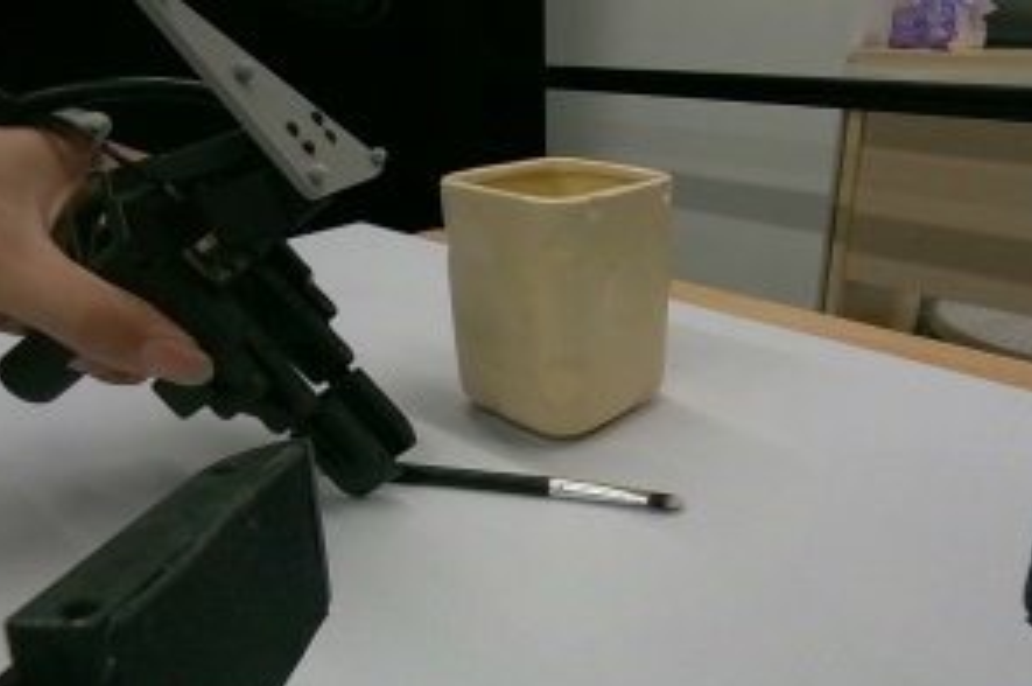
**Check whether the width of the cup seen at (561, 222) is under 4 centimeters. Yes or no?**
no

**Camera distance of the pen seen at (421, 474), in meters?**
approximately 0.314 meters

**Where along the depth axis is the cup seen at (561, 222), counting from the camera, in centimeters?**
approximately 29.2 centimeters

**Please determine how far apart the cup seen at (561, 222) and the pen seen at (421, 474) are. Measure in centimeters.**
approximately 11.7 centimeters

